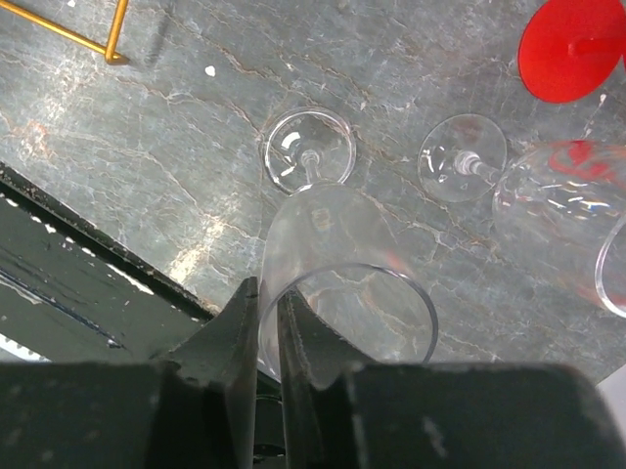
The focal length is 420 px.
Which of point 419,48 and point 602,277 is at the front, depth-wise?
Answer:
That would be point 602,277.
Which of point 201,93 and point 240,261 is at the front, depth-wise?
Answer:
That would be point 201,93.
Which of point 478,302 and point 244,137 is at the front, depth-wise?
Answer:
That would be point 244,137.
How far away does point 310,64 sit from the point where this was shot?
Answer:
29.6 cm or so.
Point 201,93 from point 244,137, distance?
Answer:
Best guess: 4.3 cm.
